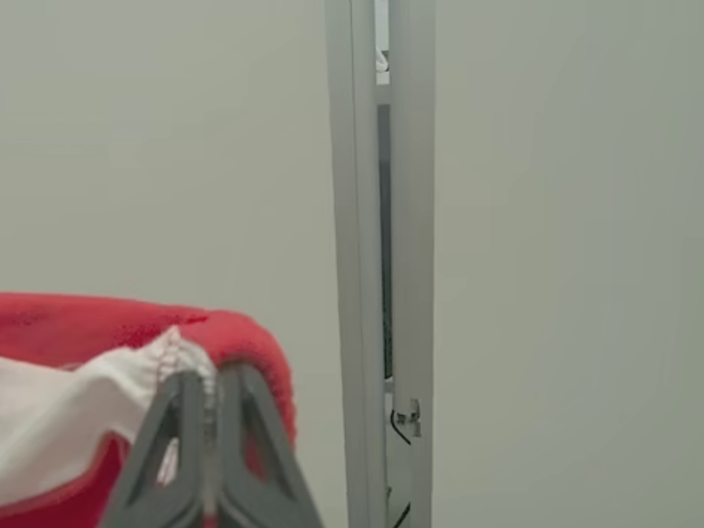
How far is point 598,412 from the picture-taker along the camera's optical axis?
1.969 feet

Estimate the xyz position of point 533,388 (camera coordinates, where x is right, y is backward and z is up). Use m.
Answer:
(0.138, -0.605, -0.099)

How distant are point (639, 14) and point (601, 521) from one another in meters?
0.376

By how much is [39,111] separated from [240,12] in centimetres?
19.5

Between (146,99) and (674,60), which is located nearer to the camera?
(674,60)

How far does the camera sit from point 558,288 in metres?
0.588

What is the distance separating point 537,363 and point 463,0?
273 mm

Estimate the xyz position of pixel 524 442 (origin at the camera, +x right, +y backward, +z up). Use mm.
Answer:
(134, -614, -144)

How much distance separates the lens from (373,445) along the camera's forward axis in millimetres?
631

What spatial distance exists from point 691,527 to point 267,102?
46.2 cm

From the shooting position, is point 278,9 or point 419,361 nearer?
point 278,9

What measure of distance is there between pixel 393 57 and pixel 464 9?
5.7 centimetres

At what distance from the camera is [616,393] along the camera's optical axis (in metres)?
0.595

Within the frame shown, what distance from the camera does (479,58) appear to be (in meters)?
0.563

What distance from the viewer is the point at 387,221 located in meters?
0.601

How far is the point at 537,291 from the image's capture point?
1.939 ft

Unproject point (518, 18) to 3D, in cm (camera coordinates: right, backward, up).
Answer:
(11.0, -55.4, 16.8)

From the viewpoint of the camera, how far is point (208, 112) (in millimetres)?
593

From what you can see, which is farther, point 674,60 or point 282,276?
point 282,276

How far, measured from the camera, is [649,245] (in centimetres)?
57.2
